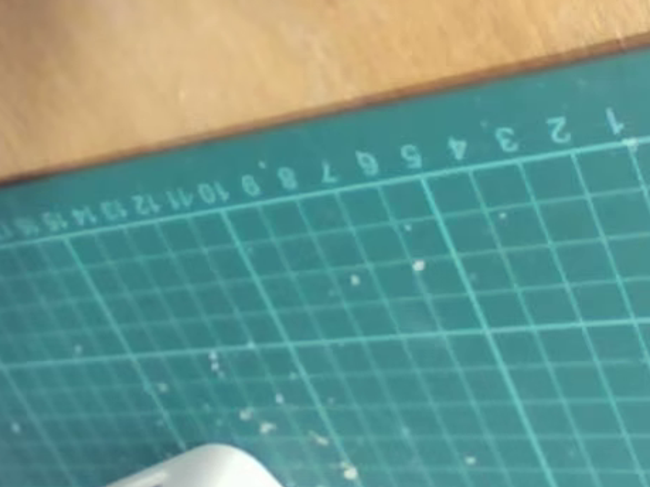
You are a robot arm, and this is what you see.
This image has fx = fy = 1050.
Operator: depth from camera for the spot at pixel (274,453)
Measure in m.
Robot: 0.410 metres
Operator: depth of the spot at pixel (82,425)
Measure in m.
Robot: 0.445 metres
Operator: camera to the spot at pixel (162,329) longer than camera to the spot at pixel (602,112)? (Y/N)
Robot: Y
